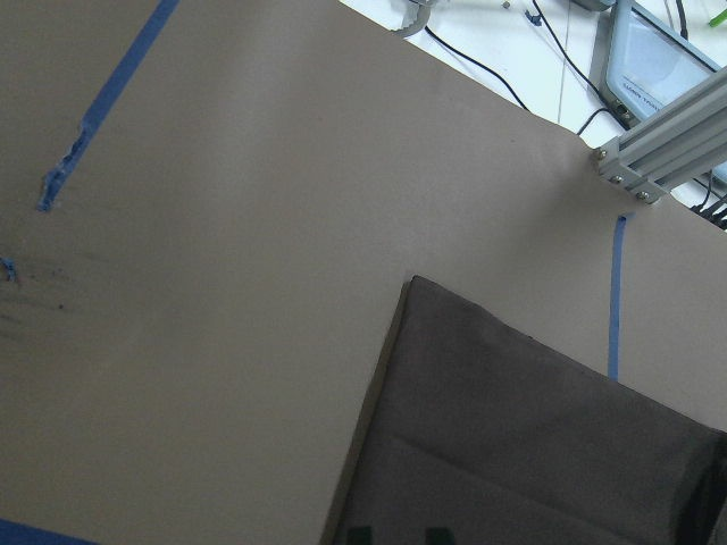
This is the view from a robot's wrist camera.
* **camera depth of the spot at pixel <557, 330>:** 39.7 centimetres
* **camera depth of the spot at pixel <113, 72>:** 31.8 centimetres
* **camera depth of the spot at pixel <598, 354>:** 40.6 centimetres
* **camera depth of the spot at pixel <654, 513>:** 37.7 centimetres
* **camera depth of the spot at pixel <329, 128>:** 37.1 centimetres
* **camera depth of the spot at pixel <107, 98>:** 31.1 centimetres
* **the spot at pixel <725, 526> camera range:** 39.9 centimetres
